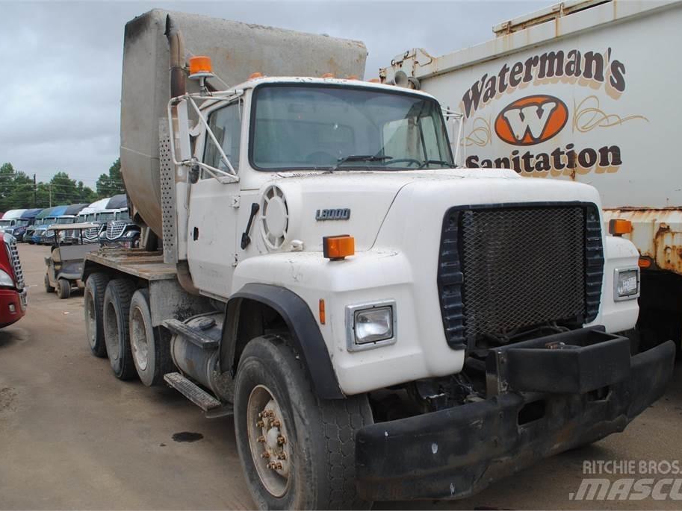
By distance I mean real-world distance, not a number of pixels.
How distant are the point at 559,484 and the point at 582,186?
1.85 m

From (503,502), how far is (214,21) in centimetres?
467

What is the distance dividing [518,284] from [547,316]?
326 millimetres

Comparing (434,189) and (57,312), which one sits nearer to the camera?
(434,189)

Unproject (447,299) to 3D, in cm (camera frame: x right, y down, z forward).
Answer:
(51, 21, 306)

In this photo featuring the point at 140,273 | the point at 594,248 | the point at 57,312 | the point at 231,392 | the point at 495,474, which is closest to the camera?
the point at 495,474

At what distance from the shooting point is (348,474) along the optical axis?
3062mm

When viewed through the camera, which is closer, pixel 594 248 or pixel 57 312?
pixel 594 248

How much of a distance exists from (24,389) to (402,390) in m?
4.40

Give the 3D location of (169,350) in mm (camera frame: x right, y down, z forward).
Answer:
(-1538, 856, 5721)

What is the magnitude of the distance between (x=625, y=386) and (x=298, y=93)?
276 cm

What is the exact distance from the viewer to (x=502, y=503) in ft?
12.2

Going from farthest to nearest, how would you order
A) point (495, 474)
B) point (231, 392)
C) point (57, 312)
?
1. point (57, 312)
2. point (231, 392)
3. point (495, 474)

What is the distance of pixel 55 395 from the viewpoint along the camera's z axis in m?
6.10

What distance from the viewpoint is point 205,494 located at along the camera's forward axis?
3.93 metres

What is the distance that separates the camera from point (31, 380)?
6693 mm

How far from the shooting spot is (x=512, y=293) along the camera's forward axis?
10.9 ft

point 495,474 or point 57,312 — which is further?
point 57,312

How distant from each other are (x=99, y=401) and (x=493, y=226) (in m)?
4.28

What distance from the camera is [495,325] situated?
329 centimetres

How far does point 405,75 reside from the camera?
6.61 metres

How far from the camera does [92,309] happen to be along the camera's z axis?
758 centimetres

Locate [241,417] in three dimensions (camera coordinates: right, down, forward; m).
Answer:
(-0.58, 0.94, 3.72)
